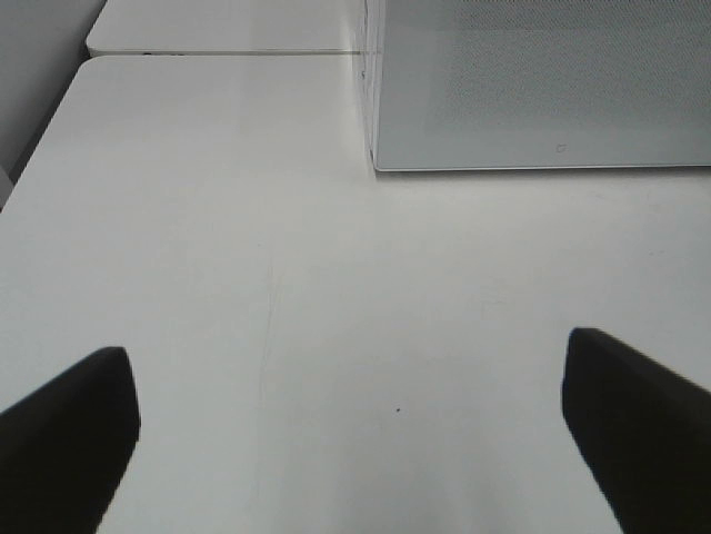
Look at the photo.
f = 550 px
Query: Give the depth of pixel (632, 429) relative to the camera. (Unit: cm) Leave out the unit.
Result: 9.7
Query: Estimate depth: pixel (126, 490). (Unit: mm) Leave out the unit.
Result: 349
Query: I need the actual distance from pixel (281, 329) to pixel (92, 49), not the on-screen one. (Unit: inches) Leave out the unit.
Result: 19.2
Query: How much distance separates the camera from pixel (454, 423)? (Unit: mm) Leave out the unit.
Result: 378
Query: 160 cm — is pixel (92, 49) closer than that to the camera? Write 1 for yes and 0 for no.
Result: 1
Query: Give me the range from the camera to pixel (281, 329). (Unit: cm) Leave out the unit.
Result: 42.7
